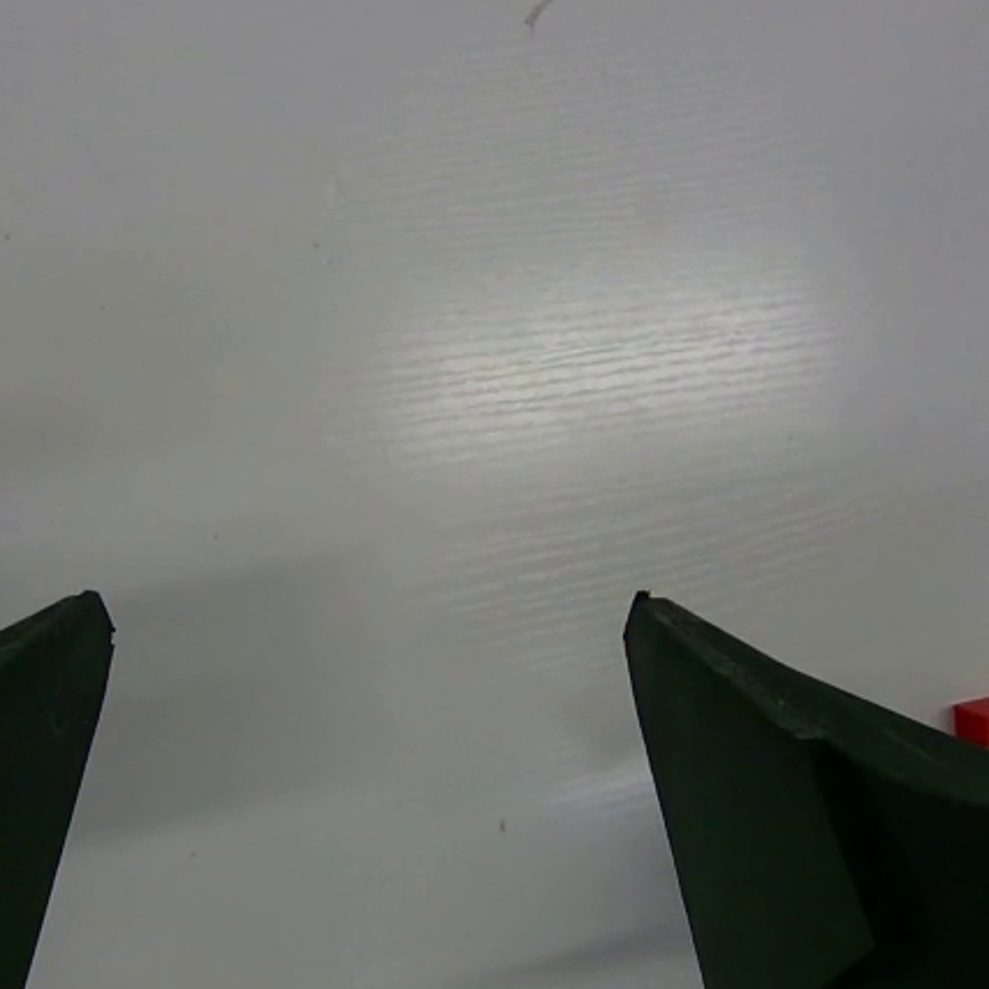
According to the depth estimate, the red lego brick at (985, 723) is 0.311 meters from the camera.
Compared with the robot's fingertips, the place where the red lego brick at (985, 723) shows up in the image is lower.
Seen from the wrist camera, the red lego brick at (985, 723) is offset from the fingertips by 0.208 meters to the right.
